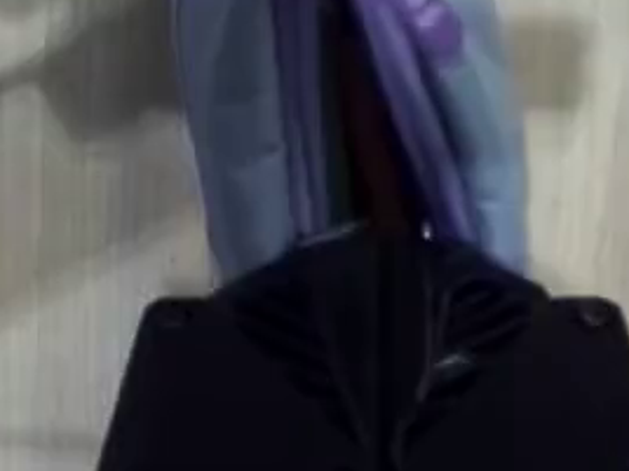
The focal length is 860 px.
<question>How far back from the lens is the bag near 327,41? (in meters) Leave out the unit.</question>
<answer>0.190</answer>
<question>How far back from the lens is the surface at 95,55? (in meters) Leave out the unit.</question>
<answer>0.263</answer>
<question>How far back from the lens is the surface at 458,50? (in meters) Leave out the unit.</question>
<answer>0.183</answer>
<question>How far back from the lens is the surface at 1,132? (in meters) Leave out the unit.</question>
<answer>0.267</answer>
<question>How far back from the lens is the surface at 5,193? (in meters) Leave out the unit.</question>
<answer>0.272</answer>
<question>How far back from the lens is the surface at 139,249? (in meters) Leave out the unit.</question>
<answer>0.278</answer>
